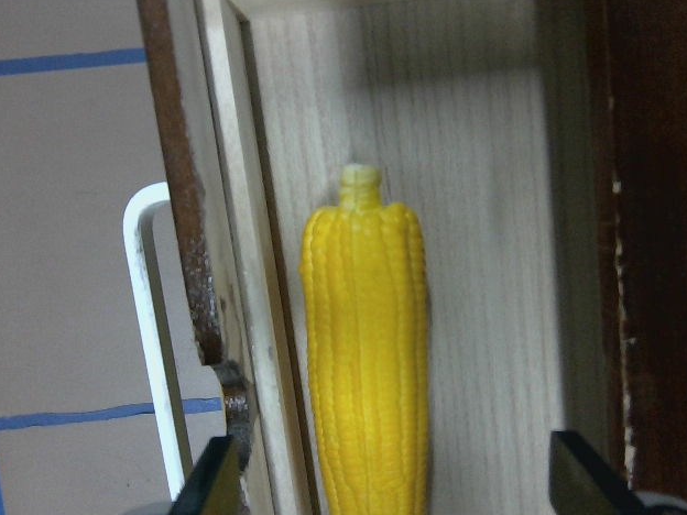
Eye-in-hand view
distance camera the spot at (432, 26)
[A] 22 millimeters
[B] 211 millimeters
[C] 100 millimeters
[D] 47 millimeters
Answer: B
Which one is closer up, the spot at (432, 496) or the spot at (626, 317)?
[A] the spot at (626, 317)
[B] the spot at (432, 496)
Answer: A
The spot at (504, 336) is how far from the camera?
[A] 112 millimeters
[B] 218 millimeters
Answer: B
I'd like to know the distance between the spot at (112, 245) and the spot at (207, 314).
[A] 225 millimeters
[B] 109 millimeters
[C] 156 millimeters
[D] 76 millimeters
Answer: A
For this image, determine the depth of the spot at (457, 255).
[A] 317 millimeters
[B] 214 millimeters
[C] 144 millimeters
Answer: B
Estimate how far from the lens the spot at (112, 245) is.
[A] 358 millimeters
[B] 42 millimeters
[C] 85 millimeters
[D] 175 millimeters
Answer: A
